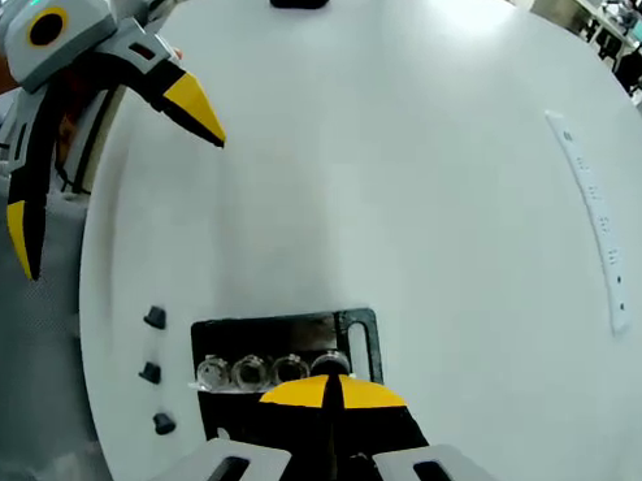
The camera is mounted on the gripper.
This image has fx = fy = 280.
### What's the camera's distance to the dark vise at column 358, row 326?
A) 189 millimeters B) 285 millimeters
A

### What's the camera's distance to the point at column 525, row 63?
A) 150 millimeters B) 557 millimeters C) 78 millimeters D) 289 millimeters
D

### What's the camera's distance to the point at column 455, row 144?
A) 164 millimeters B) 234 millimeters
B

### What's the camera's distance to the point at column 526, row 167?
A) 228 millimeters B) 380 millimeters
A

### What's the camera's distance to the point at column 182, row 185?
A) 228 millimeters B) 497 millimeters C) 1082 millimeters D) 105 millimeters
A

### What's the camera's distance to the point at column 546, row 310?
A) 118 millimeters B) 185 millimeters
B

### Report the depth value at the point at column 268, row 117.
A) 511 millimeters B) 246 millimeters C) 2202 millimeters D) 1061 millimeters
B

